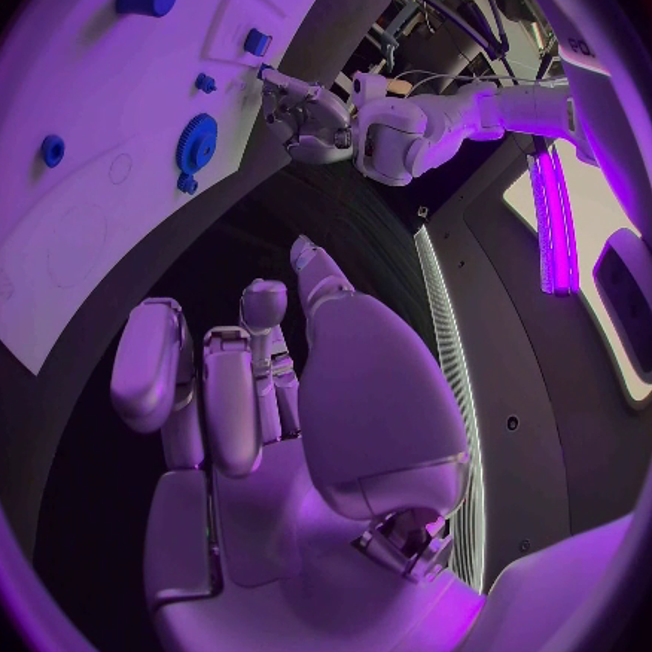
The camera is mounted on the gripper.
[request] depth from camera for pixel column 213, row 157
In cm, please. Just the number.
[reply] 22.4
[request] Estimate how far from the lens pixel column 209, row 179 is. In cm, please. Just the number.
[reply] 25.0
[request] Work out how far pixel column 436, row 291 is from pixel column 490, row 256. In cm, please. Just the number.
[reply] 70.5
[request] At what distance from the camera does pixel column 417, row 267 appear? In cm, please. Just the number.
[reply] 244.4
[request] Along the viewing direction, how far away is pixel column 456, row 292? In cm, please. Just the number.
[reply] 189.3
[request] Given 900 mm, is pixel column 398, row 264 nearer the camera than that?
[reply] no
